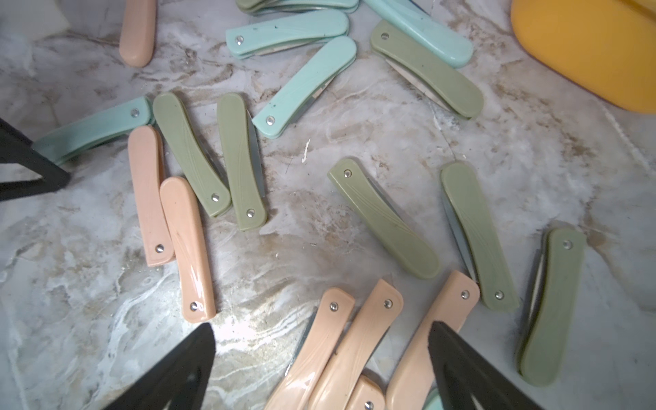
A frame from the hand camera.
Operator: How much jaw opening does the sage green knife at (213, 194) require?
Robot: 2.0 cm
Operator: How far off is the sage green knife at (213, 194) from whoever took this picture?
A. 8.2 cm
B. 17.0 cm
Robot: B
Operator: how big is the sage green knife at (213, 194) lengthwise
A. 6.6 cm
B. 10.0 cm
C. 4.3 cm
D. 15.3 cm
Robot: B
